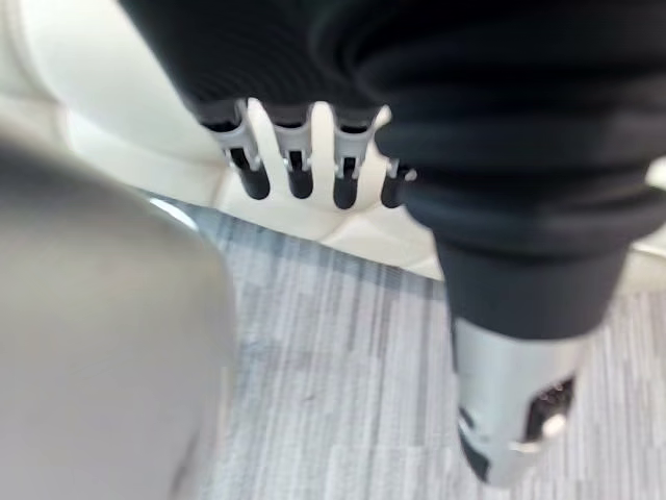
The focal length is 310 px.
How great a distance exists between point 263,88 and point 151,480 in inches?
7.06

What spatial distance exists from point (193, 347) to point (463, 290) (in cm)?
15.5

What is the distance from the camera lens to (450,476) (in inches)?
29.54

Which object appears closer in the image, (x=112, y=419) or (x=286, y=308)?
(x=112, y=419)

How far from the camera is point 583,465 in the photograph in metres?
0.953

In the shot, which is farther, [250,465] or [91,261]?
[250,465]

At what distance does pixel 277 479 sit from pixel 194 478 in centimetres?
49.1

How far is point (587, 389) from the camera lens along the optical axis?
102.4 centimetres

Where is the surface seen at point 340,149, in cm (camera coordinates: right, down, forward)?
(0.0, -5.4, 15.3)

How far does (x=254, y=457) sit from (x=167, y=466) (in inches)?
19.19

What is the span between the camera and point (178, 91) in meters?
0.091

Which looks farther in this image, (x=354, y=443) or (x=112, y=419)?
(x=354, y=443)

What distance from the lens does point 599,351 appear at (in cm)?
108.9

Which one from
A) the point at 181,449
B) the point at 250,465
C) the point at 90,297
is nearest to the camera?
the point at 90,297

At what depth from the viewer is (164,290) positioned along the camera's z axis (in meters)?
0.149

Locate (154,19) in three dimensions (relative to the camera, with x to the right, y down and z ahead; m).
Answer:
(-0.039, -0.050, 0.066)

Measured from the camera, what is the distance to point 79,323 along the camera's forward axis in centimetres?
11.6

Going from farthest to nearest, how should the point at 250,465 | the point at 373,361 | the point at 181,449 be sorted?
1. the point at 373,361
2. the point at 250,465
3. the point at 181,449

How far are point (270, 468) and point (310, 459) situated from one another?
0.080 metres

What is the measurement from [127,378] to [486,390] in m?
0.140

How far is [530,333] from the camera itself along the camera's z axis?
61 mm

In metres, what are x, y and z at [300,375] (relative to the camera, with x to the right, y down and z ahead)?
(-0.082, 0.234, 0.633)

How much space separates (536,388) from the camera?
67mm
